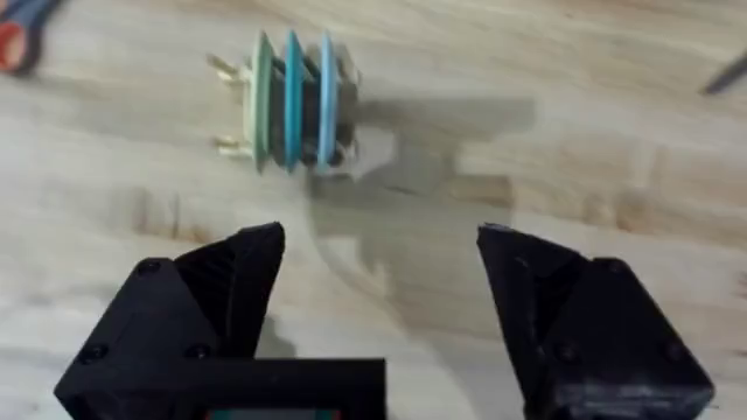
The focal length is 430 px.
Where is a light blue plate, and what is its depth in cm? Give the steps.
Location: (294, 138)
Opposite edges: (294, 33), (294, 166)
Apparent size = 166 - 33 = 133 px
True size: about 9.8 cm
Depth = focal length * true size / apparent size = 430 * 9.8 / 133 = 31.7 cm
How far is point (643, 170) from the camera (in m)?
0.416
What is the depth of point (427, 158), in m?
0.415
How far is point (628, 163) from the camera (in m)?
0.415
